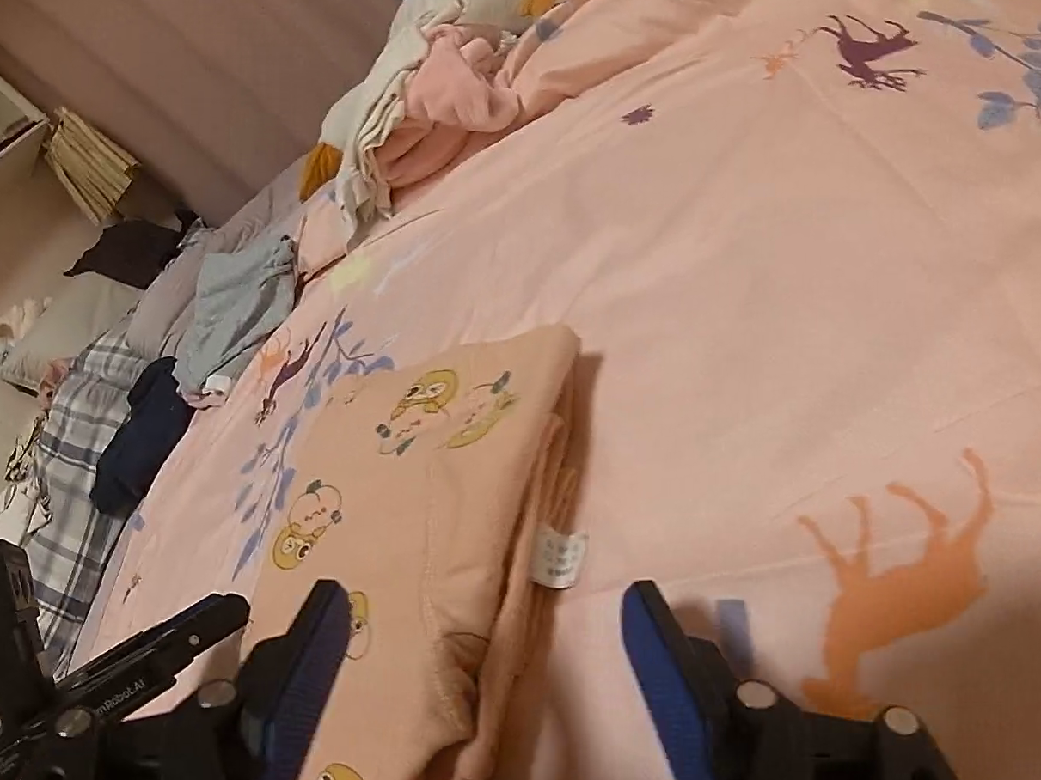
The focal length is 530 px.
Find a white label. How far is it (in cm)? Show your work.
Pixel: (560, 555)
Opposite edges: (551, 588), (563, 534)
Size in pixels = √((563 − 551)² + (588 − 534)²) = 55 px
Actual size ≈ 1.9 cm
Distance from the camera = focal length × actual size ÷ size in pixels = 530 × 1.9 ÷ 55 = 18.3 cm
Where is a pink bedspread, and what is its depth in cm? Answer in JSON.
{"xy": [837, 194], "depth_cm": 16.8}
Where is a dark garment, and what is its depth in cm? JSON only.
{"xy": [159, 416], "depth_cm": 74.7}
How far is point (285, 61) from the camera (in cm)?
108.6
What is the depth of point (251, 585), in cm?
32.4
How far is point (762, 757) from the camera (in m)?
0.06
